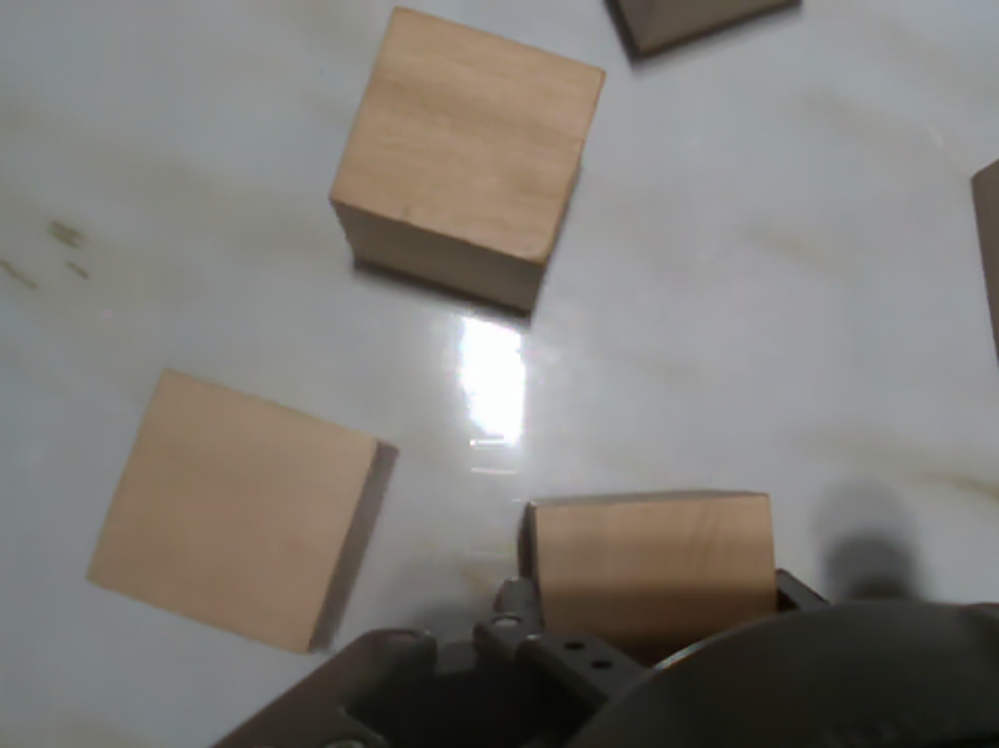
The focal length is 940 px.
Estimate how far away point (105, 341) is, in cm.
25.3
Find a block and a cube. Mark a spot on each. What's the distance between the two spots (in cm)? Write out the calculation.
Block: at (473, 124), depth: about 21.0 cm
Cube: at (249, 487), depth: about 20.1 cm
Difference across the image: about 9.3 cm
Depth difference = 21.0 - 20.1 = 0.9 cm
Distance = sqrt(difference across the image^2 + depth difference^2) = sqrt(9.3^2 + 0.9^2) = 9.3 cm
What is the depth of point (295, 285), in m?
0.255
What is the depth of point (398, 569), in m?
0.246
